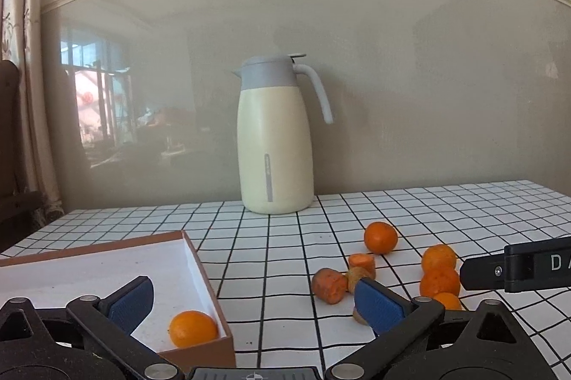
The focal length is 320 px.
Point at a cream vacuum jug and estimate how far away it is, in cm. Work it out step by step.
Position in the image: (273, 139)
Edges: (282, 55), (288, 213)
Apparent span = √((288 − 282)² + (213 − 55)²) = 158 px
Physical span ≈ 26.8 cm
Depth = focal length × physical span ÷ apparent span = 320 × 26.8 ÷ 158 = 54.3 cm
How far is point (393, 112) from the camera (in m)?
0.61
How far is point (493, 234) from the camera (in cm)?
36.2
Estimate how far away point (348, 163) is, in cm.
64.6
